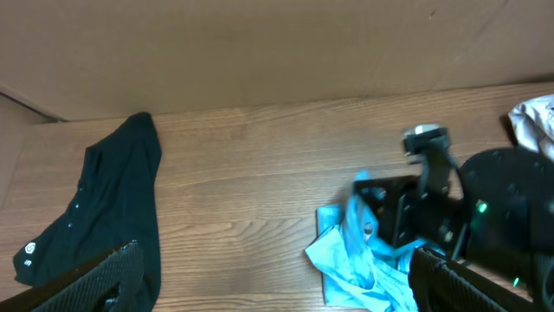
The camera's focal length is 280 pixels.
Question: If you measured straight from the spot at [126, 205] to the spot at [391, 154] with a ruler, what would you get?
Answer: 52.6 cm

Question: Compare the spot at [491, 248] with the spot at [124, 96]: which one is closer to the camera?
Answer: the spot at [491, 248]

Question: Please give distance of the spot at [491, 248] from the spot at [474, 23].
Answer: 37.3 cm

Question: What distance is the spot at [500, 239] from the camera at?
Answer: 20.8 cm

